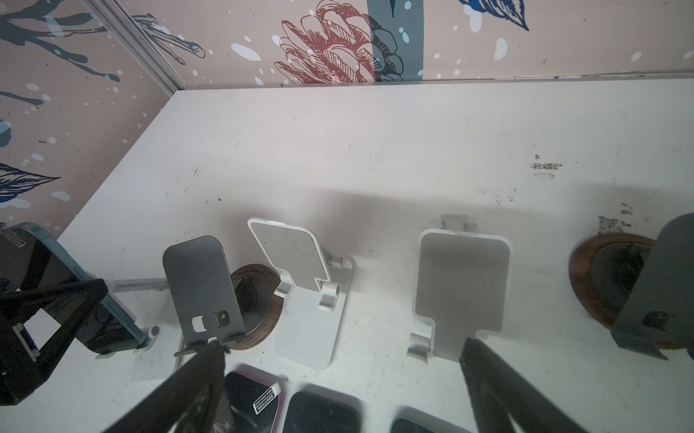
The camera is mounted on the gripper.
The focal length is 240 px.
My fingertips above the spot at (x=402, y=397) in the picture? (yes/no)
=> yes
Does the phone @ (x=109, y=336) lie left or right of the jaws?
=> left
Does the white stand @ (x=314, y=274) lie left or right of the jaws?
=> left
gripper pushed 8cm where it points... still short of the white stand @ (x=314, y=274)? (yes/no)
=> yes
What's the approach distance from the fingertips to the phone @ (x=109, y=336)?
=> approximately 11.1cm
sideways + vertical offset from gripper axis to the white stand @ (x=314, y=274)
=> left: 2.7cm, down: 6.1cm
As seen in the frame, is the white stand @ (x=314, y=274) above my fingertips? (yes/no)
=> yes
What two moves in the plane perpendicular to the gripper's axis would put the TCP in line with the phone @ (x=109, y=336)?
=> left: 24.1cm, down: 13.2cm
